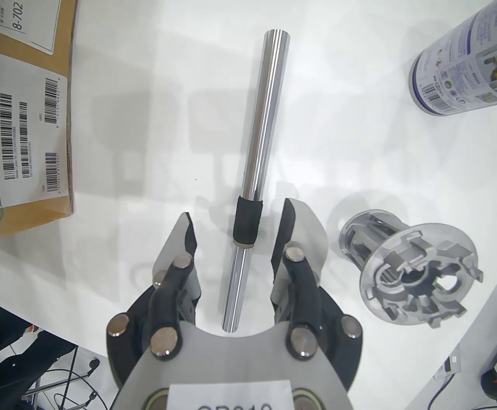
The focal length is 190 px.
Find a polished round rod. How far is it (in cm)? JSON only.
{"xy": [263, 115], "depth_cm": 12.1}
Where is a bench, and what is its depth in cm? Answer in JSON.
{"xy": [350, 154], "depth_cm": 12.8}
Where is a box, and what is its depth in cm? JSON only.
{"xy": [35, 115], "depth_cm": 12.9}
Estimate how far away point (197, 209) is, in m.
0.161
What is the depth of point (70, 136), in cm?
16.2
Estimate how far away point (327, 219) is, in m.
0.143
